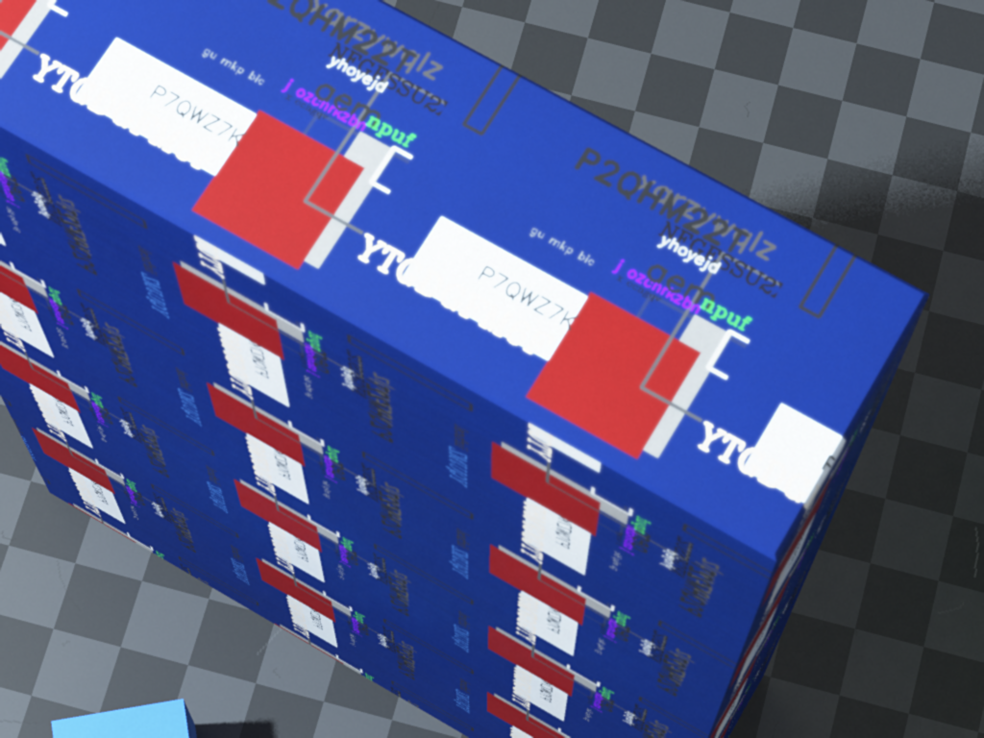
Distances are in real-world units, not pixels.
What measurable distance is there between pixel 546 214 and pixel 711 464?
0.051 metres

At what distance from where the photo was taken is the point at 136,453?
63.9 cm

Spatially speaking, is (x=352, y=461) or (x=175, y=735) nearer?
(x=352, y=461)

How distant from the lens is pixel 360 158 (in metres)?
0.468

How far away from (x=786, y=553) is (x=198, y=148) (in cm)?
12.1

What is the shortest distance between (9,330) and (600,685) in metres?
0.149

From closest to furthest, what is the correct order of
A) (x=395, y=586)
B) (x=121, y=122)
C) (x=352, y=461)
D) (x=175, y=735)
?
(x=121, y=122)
(x=352, y=461)
(x=395, y=586)
(x=175, y=735)

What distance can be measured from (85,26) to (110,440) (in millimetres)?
184

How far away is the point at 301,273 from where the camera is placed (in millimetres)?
461

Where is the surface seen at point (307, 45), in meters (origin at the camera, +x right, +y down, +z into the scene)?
(-0.032, -0.055, 0.475)

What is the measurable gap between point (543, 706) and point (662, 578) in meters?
0.154

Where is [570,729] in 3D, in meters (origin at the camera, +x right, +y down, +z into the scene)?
(0.018, 0.084, 0.644)

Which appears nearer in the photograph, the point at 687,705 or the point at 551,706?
the point at 687,705

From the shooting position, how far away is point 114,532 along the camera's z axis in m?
0.740

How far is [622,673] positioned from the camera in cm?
56.8

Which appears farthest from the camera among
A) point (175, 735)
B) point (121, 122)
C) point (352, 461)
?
point (175, 735)

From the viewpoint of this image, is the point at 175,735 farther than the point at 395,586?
Yes

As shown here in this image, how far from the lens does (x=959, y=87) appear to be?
785 millimetres

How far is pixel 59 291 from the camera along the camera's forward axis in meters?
0.547

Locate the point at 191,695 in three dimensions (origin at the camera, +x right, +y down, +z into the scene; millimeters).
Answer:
(-79, 86, 725)

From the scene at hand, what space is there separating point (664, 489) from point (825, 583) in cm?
29.6

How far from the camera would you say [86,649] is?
2.393 ft

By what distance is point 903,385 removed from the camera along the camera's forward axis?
755 millimetres
